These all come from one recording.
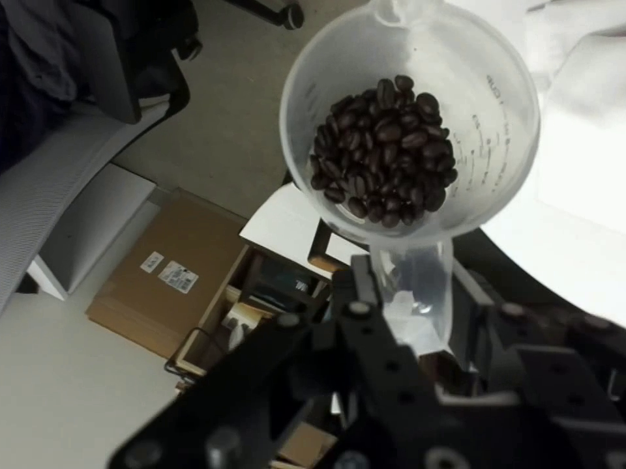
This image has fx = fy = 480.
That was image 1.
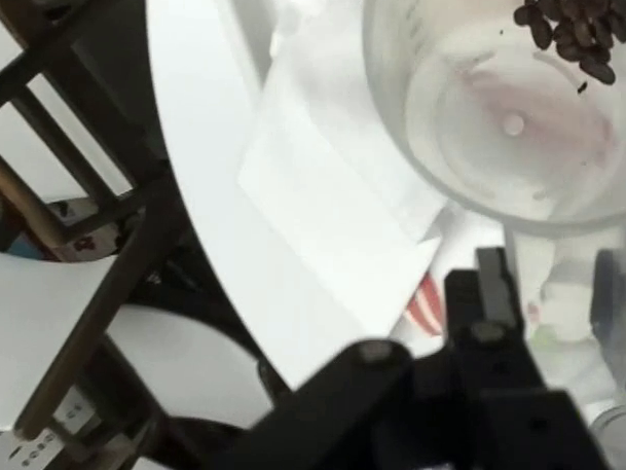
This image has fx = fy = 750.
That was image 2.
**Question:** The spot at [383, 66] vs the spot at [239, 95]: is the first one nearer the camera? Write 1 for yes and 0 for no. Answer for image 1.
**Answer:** 1

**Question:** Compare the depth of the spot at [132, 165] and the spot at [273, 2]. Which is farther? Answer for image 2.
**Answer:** the spot at [132, 165]

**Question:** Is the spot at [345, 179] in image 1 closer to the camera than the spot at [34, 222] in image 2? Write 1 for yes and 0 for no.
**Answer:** 1

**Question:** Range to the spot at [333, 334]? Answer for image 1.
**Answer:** around 12.5 centimeters

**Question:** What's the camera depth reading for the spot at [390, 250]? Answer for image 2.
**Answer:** around 42.7 centimeters

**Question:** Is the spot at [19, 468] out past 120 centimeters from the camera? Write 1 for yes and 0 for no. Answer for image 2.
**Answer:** 1

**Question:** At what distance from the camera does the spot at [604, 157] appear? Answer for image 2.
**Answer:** around 17.0 centimeters

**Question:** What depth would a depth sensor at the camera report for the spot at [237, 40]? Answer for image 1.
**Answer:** around 162.2 centimeters

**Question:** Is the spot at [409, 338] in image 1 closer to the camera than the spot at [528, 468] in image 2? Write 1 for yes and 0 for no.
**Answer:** 0

